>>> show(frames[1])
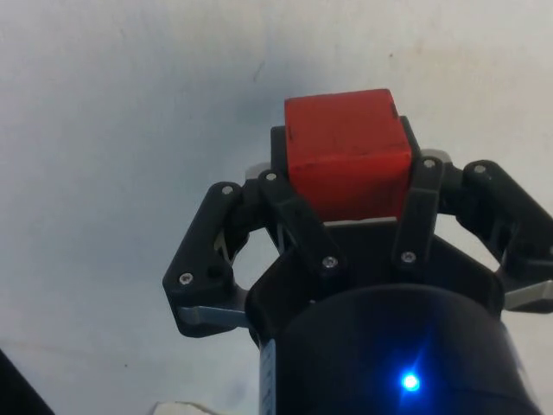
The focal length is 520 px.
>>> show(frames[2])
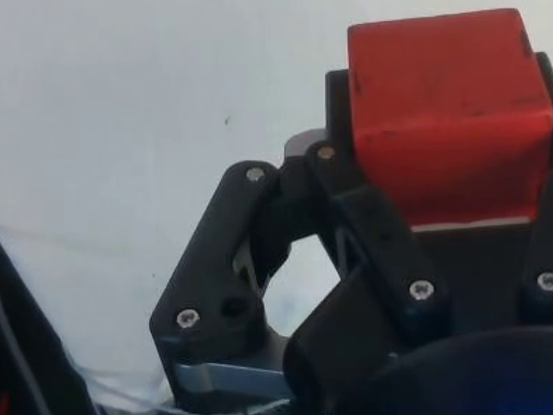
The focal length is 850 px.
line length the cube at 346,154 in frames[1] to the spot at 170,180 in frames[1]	0.239 m
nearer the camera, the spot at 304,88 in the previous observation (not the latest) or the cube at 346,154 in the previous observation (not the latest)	the cube at 346,154 in the previous observation (not the latest)
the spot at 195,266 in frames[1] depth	0.157 m
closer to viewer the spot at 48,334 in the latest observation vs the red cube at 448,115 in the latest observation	the red cube at 448,115 in the latest observation
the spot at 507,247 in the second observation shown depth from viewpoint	0.150 m
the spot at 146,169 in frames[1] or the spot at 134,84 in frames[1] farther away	the spot at 146,169 in frames[1]
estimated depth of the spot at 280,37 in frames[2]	0.589 m
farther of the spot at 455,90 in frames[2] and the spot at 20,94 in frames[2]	the spot at 20,94 in frames[2]
